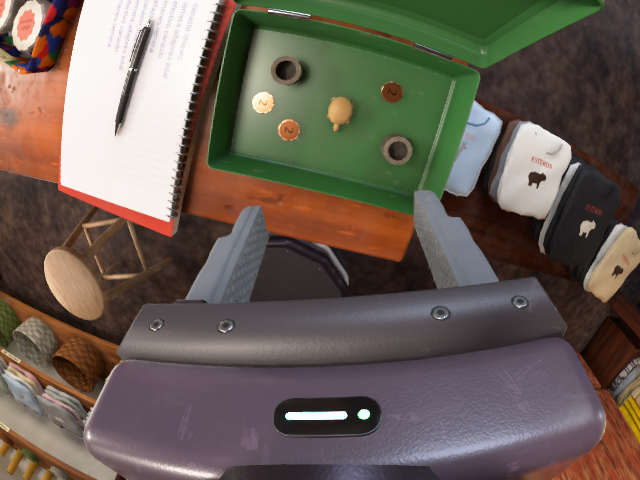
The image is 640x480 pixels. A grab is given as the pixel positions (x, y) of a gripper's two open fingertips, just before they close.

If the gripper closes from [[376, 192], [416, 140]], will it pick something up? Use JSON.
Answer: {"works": false, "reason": "blocked"}

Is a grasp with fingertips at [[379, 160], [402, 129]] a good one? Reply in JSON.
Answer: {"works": true}

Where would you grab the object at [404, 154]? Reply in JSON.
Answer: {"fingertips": [[378, 164], [411, 131]]}

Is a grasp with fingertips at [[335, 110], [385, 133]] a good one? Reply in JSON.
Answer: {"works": false, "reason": "finger_hits_object"}

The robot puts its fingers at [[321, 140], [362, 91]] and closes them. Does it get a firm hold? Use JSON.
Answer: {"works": true}

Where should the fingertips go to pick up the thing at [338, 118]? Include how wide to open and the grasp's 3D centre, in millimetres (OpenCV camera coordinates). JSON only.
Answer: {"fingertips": [[318, 110], [360, 117]], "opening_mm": 47, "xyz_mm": [22, -137, 334]}

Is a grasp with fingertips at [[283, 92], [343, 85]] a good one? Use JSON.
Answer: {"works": false, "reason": "slips"}

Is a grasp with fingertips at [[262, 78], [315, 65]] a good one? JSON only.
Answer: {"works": true}

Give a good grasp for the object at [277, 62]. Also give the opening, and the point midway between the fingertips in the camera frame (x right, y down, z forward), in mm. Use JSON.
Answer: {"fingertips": [[279, 92], [298, 49]], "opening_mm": 52, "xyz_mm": [-34, -181, 314]}

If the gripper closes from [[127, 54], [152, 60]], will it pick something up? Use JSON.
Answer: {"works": true}

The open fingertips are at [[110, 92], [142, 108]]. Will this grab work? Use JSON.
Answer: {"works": true}

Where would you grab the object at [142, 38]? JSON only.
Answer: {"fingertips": [[122, 76], [142, 83]]}

